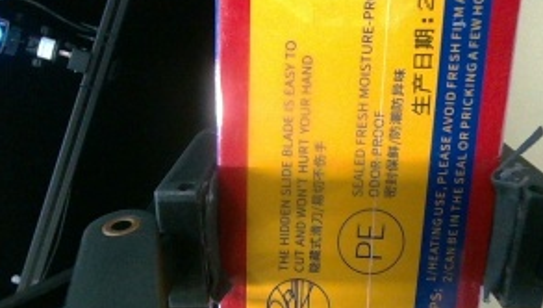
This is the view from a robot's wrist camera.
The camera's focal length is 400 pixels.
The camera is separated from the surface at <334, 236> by 3.2 inches.
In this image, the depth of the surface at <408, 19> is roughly 2.7 inches.
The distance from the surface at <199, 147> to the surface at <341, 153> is 1.3 inches.
